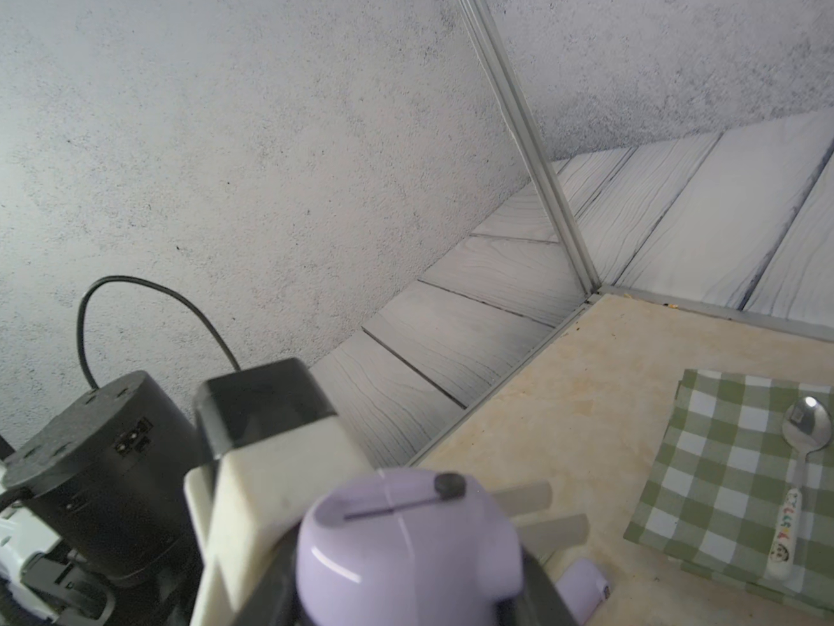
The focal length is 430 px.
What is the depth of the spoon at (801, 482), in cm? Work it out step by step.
True span ≈ 15.9 cm
Edge pixels: (791, 571), (811, 396)
Apparent span = sqrt((811 - 791)^2 + (571 - 396)^2) = 176 px
Depth = focal length * true span / apparent span = 430 * 15.9 / 176 = 38.8 cm
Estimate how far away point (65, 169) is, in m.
0.533
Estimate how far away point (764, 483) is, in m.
0.412
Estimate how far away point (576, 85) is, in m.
0.641
